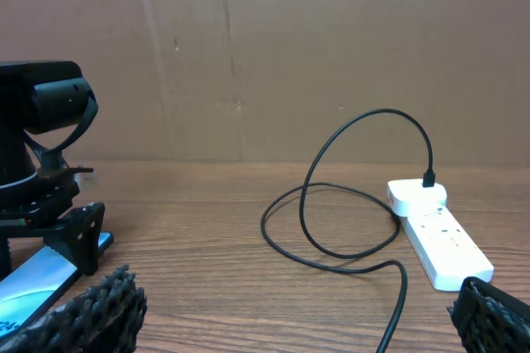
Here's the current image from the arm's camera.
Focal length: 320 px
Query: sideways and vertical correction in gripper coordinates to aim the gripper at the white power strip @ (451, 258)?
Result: Right by 6.2 inches / down by 6.0 inches
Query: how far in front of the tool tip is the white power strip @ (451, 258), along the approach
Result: 8.0 inches
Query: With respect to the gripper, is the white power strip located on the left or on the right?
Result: Right
